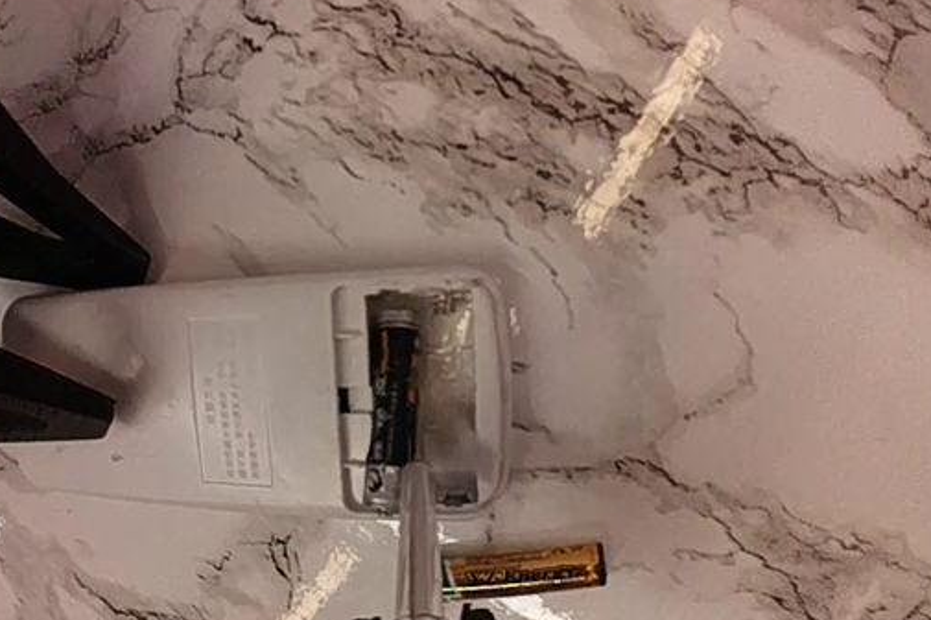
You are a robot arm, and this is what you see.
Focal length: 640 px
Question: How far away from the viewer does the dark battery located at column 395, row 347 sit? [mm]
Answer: 128 millimeters

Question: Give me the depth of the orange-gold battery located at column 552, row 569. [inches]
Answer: 5.1 inches

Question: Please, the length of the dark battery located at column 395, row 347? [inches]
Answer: 1.3 inches

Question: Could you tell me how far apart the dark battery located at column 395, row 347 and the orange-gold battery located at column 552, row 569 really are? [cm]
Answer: 6.0 centimeters

